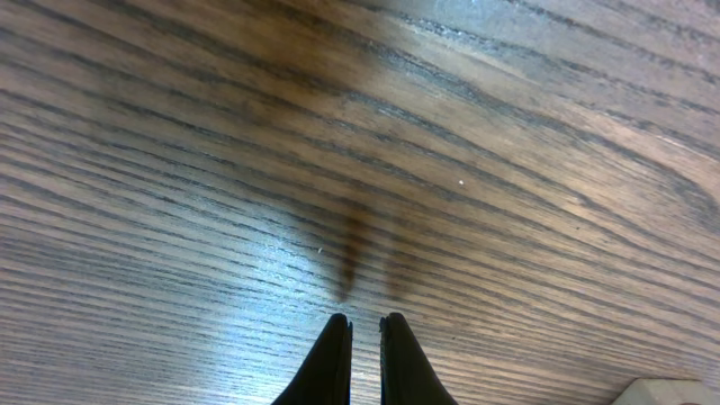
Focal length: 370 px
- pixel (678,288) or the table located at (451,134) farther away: pixel (678,288)
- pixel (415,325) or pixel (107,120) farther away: pixel (415,325)
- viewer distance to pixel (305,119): 3 inches
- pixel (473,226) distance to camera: 4 inches
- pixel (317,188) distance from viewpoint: 3 inches
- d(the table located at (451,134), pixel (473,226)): 1 inch
